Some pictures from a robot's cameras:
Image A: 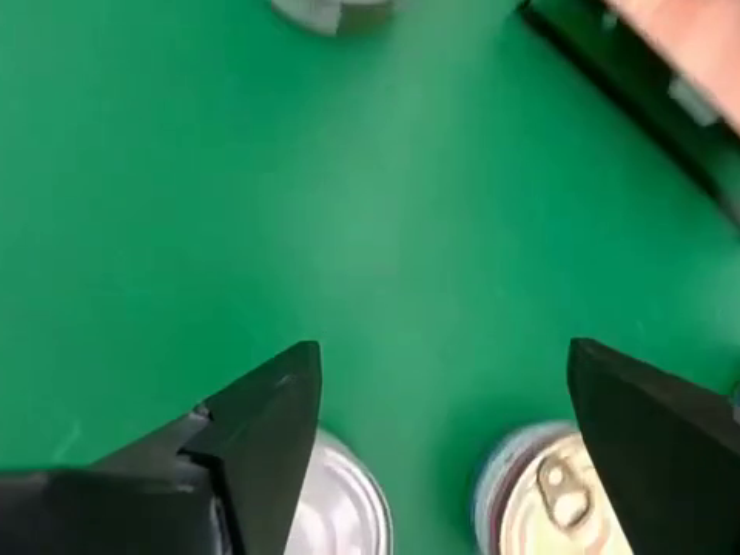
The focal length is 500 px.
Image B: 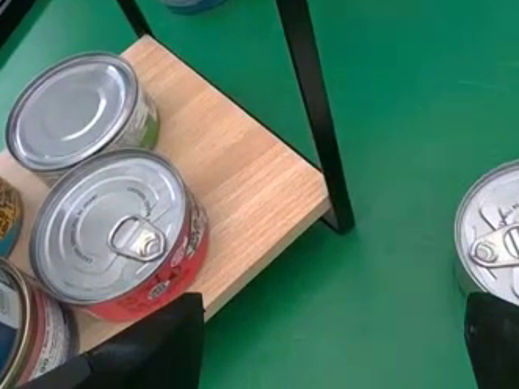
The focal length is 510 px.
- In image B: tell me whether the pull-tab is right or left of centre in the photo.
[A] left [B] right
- A
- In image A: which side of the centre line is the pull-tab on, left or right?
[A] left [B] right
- B
